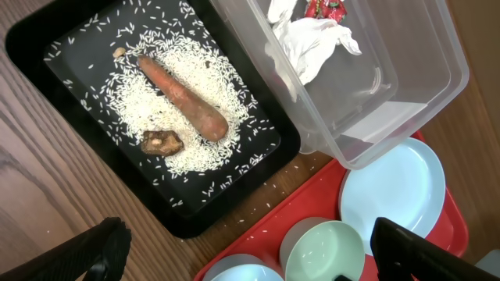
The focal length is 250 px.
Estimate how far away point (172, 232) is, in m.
0.301
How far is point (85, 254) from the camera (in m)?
0.072
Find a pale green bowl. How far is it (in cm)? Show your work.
Location: (322, 252)
Edges: (280, 249), (363, 249)
Size in the image = 363 − 280 = 83 px
Physical size ≈ 11.8 cm
Distance from the camera = focal length × physical size ÷ size in the image = 250 × 11.8 ÷ 83 = 35.5 cm
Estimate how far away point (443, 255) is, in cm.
6.5
